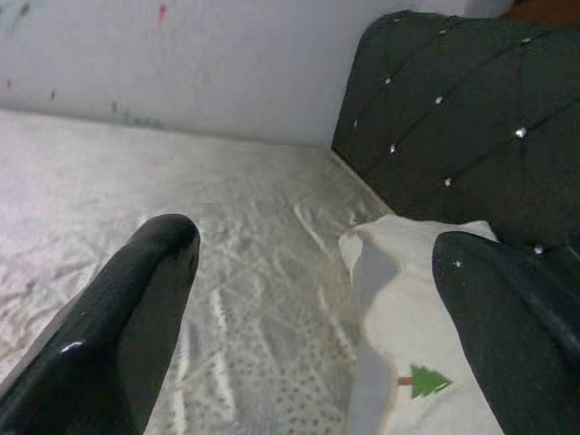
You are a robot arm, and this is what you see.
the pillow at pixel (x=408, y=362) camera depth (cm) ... 45
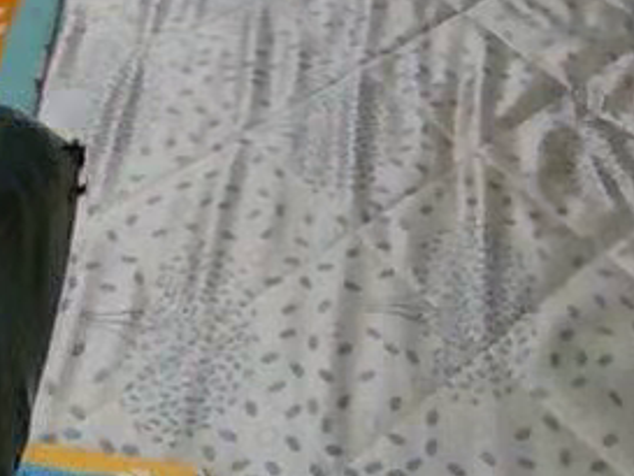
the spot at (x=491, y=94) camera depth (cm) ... 58
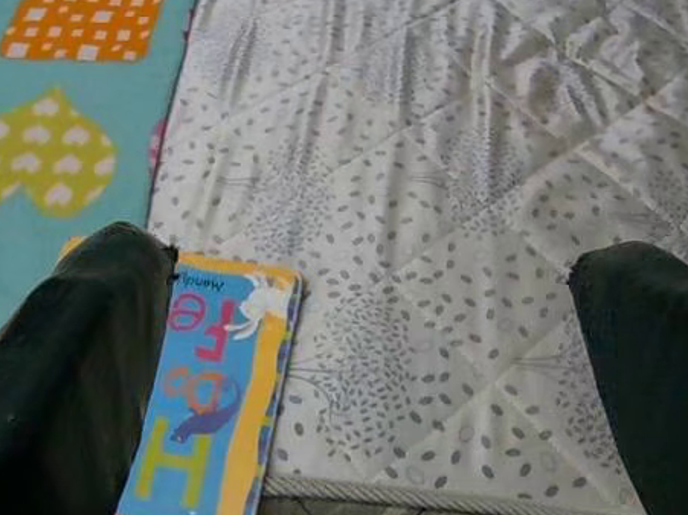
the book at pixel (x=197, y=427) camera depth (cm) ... 36
